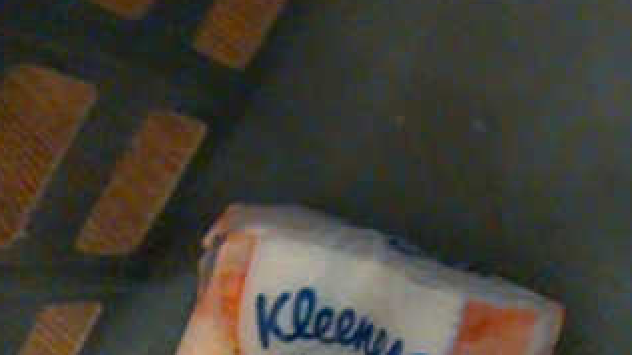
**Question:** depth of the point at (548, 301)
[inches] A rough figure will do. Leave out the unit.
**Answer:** 4

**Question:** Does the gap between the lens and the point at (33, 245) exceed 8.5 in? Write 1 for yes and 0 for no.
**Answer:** 0

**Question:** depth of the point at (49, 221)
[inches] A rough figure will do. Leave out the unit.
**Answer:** 4

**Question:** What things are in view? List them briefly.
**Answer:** Kleenex pack, dark grey surface, dark lattice with brown ribbed patches

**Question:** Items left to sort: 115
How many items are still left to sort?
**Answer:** There are 115 items left to sort.

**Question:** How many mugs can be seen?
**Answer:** There are no mugs in view.

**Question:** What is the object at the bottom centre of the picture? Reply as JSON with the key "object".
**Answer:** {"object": "pack of Kleenex tissues"}

